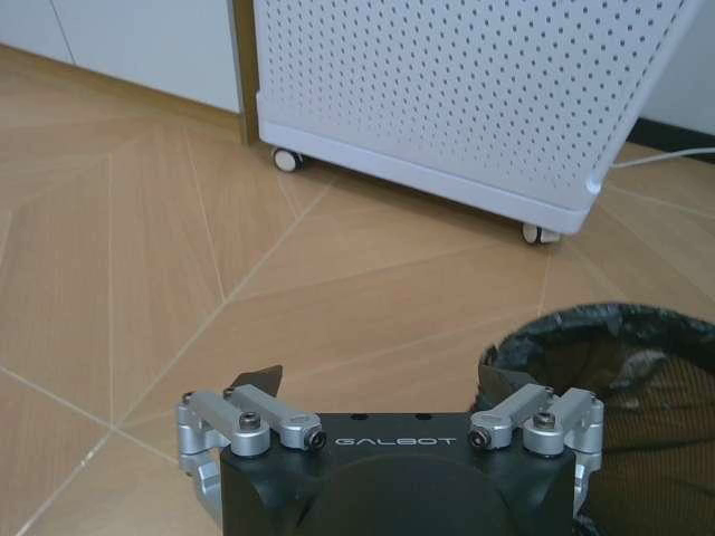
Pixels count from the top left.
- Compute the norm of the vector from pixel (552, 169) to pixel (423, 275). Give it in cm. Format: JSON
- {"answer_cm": 23.3}
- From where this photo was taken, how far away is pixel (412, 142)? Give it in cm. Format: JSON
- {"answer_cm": 67.1}
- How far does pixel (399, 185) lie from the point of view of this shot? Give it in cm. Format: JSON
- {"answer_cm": 83.2}
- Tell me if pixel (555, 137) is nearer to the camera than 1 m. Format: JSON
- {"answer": true}
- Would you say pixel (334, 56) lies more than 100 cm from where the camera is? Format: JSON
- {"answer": false}
